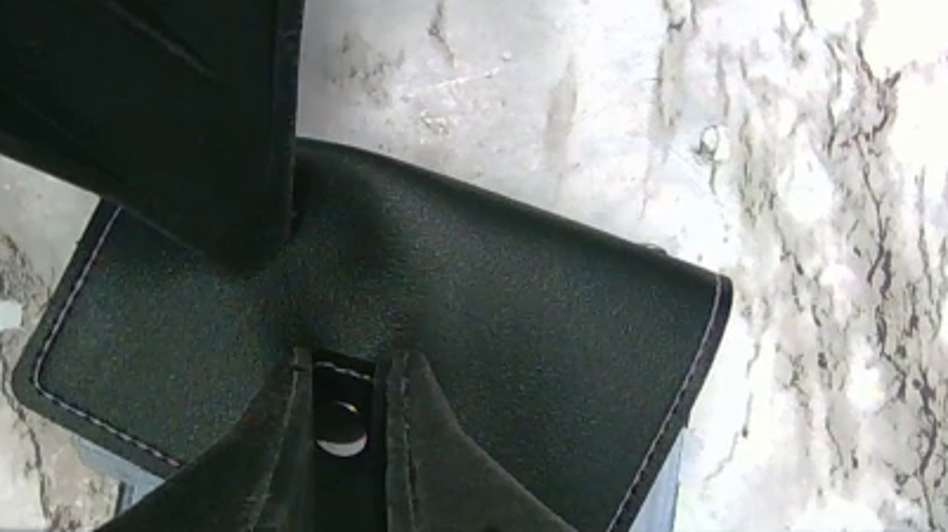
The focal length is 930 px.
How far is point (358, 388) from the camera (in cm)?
15.2
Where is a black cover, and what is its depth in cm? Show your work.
Pixel: (568, 341)
Opposite edges: (80, 252), (667, 448)
Size in the image = √((667 - 80)² + (448 - 252)²) = 619 px
Actual size ≈ 10.4 cm
Distance from the camera = focal length × actual size / size in the image = 930 × 10.4 / 619 = 15.6 cm
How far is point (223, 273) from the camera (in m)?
0.152
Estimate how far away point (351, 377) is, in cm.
15.2
